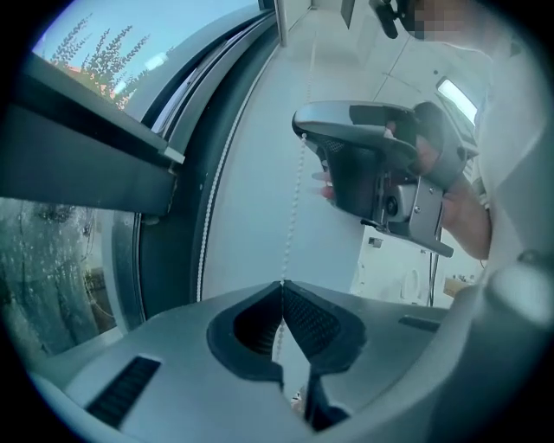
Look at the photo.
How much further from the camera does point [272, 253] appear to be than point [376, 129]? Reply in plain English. Estimated 11.6 cm.
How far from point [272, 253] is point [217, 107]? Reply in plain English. 24.9 cm or so.
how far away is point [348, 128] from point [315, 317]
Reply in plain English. Estimated: 13.4 cm.
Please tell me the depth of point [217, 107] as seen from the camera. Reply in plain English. The camera is 16.0 cm from point [217, 107].
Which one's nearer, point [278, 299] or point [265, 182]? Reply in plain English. Point [278, 299], I think.
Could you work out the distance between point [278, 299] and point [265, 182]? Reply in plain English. That's roughly 15.3 cm.
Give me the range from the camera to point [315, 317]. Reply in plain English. Its depth is about 6.8 cm.
